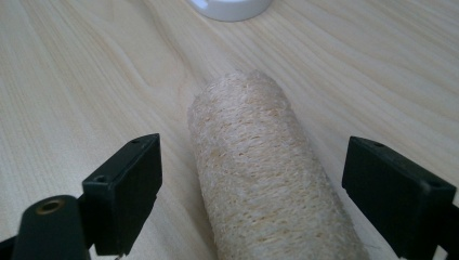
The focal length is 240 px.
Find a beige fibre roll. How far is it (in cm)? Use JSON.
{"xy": [279, 219], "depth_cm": 6.9}
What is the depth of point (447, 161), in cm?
12.6
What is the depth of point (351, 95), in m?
0.145
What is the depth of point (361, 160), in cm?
8.5
